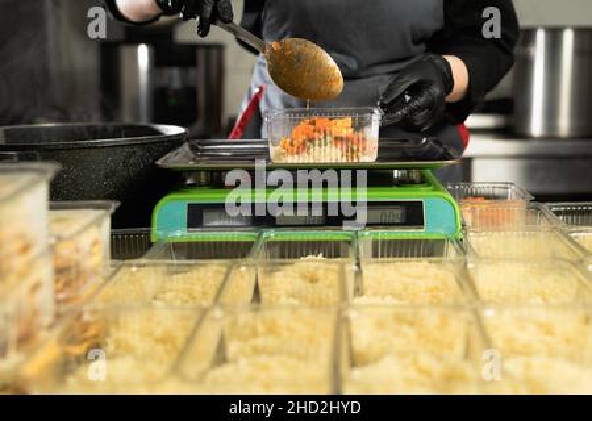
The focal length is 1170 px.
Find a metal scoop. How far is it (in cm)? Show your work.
Position in the image: (296, 65)
Opposite edges: (217, 23), (342, 90)
Size in pixels = √((342 - 217)² + (90 - 23)²) = 142 px
Physical size ≈ 17.0 cm
Depth = focal length · physical size / size in pixels = 1170 · 17.0 / 142 = 140.1 cm
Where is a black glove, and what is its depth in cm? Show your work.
Position in the image: (419, 94)
Opposite edges: (387, 125), (446, 61)
Size in pixels = √((446 - 387)² + (125 - 61)²) = 87 px
Physical size ≈ 10.8 cm
Depth = focal length · physical size / size in pixels = 1170 · 10.8 / 87 = 145.2 cm
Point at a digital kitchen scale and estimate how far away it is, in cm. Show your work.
Position in the image: (313, 204)
Opposite edges: (155, 207), (447, 194)
Size in pixels = √((447 - 155)² + (207 - 194)²) = 292 px
Physical size ≈ 30.3 cm
Depth = focal length · physical size / size in pixels = 1170 · 30.3 / 292 = 121.4 cm
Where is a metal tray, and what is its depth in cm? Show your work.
Position in the image: (259, 151)
Opposite edges: (157, 162), (457, 157)
Size in pixels = √((457 - 157)² + (162 - 157)²) = 300 px
Physical size ≈ 34.5 cm
Depth = focal length · physical size / size in pixels = 1170 · 34.5 / 300 = 134.6 cm
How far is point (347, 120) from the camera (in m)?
1.342
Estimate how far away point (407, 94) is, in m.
1.460
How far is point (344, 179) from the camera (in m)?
1.221
